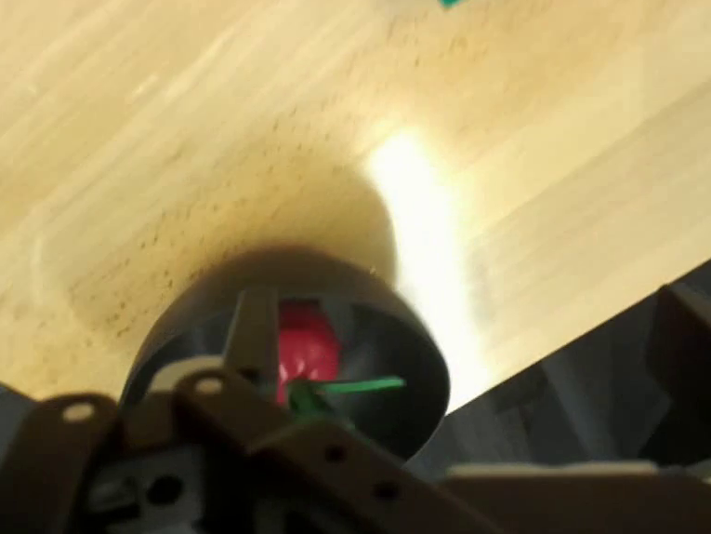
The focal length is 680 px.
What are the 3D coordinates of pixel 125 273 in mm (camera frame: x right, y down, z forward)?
(-119, 3, 351)

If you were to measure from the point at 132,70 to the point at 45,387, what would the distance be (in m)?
0.21

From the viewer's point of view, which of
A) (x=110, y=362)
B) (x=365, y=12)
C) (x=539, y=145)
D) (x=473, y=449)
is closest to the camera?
(x=365, y=12)

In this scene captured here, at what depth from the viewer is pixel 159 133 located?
0.30 metres

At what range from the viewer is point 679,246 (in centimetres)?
40.7

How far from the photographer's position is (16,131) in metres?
0.29

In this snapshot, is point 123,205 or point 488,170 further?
point 488,170

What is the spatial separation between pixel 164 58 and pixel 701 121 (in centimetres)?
26.7

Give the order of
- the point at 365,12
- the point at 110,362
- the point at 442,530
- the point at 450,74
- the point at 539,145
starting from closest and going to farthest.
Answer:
the point at 442,530, the point at 365,12, the point at 450,74, the point at 539,145, the point at 110,362

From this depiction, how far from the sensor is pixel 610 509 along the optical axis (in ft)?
0.29

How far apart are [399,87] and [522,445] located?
2028 mm

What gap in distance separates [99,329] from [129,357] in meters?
0.03

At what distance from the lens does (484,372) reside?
17.93 inches

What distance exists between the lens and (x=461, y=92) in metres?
0.32

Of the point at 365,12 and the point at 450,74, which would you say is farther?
the point at 450,74

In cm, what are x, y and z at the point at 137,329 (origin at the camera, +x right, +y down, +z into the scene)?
(-12.2, 3.5, 37.9)

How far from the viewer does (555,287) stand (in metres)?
0.41

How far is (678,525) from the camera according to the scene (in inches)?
3.39

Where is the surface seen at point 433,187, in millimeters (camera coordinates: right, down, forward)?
(40, -41, 349)

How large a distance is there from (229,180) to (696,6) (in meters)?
0.23

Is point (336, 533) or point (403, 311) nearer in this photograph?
point (336, 533)

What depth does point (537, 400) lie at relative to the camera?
201.4cm

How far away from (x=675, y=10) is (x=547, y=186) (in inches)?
3.94
